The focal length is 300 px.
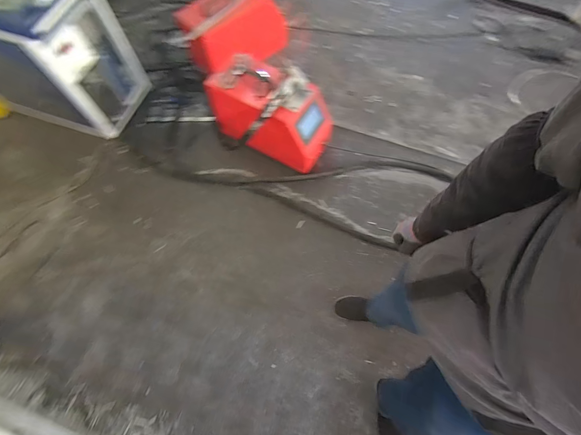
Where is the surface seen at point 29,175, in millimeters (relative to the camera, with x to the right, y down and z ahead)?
(-1528, -248, 1745)

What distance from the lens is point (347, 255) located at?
142.7 cm

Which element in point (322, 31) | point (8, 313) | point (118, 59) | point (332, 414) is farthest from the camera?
point (322, 31)

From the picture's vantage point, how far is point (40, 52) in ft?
3.75

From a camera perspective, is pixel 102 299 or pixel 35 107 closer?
pixel 102 299

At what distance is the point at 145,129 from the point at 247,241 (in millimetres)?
900

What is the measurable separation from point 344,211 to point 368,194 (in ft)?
0.53

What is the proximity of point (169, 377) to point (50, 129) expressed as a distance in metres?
1.64

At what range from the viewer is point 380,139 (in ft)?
5.50

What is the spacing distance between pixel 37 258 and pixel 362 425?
1592 mm

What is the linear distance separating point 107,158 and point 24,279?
0.69m

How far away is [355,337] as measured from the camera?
1281mm

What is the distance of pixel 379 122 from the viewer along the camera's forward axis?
5.663 ft

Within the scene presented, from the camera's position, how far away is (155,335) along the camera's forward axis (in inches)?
51.04

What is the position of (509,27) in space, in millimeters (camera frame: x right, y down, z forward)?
(1424, -1238, 1986)

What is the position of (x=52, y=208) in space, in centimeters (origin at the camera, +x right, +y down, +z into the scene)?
(-124.9, -4.7, 156.6)

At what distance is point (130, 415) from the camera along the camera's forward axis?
116.1 cm

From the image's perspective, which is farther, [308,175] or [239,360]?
[308,175]

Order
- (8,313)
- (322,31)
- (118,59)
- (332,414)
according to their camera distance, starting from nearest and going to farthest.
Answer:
(332,414) < (8,313) < (118,59) < (322,31)

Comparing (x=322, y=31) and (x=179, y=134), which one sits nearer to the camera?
(x=179, y=134)

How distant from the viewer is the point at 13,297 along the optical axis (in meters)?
1.33

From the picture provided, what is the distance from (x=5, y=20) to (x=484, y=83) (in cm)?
228.4

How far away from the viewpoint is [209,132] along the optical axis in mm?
1693
